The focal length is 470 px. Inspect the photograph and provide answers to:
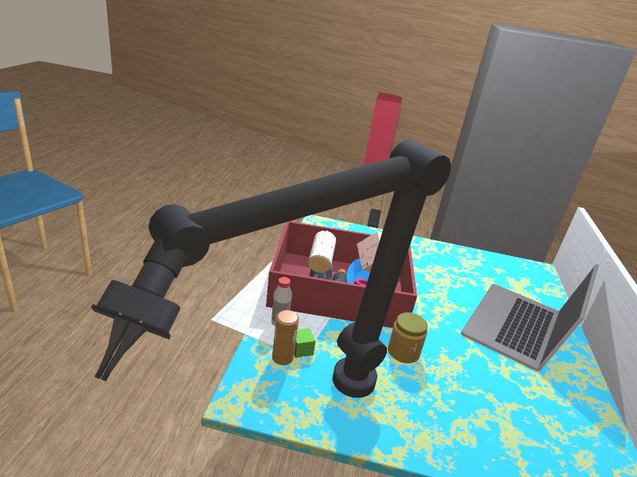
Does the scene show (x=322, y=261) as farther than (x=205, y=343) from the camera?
No

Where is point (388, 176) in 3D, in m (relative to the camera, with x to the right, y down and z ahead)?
(0.124, -0.110, 0.841)

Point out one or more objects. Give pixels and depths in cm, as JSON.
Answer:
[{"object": "can", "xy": [285, 337], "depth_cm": 109.7}, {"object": "jar", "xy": [408, 338], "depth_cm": 116.1}, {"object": "bottle", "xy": [281, 298], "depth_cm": 121.4}, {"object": "laptop", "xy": [527, 323], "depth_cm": 140.0}]

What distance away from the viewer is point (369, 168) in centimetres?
84.5

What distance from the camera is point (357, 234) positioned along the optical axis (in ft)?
4.975

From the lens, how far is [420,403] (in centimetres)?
109.9

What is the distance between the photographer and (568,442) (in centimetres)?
105.7

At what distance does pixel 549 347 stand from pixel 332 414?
0.631m

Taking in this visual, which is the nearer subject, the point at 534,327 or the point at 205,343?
the point at 534,327

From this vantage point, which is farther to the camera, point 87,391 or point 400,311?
point 87,391

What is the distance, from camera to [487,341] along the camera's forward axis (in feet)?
4.279

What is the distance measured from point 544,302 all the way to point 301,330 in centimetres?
84.0

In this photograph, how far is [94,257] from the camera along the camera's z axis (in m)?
2.588

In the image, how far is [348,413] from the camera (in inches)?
41.33

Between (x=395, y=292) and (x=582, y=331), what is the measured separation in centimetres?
62.3

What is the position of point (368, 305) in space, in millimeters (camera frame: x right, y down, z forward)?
(105, 141, 996)

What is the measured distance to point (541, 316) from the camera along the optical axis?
4.718 feet

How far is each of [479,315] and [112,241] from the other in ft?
7.078
